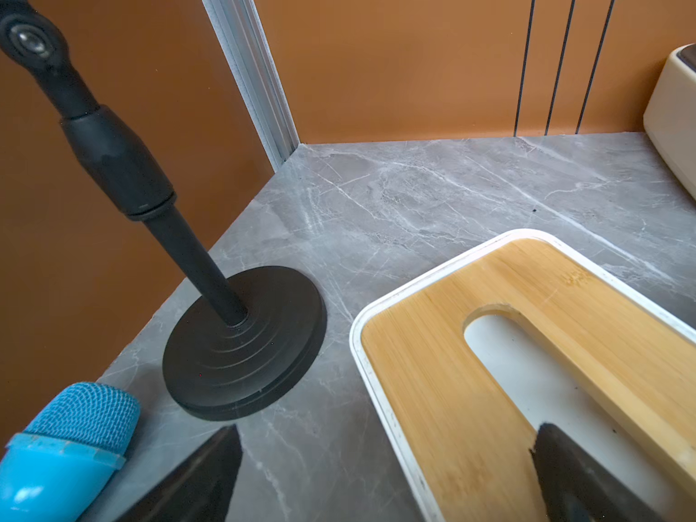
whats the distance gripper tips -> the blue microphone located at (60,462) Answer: Estimated at 17.0 cm.
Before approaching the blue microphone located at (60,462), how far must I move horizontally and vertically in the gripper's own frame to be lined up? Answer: It's 15.8 cm left and 5.6 cm down.
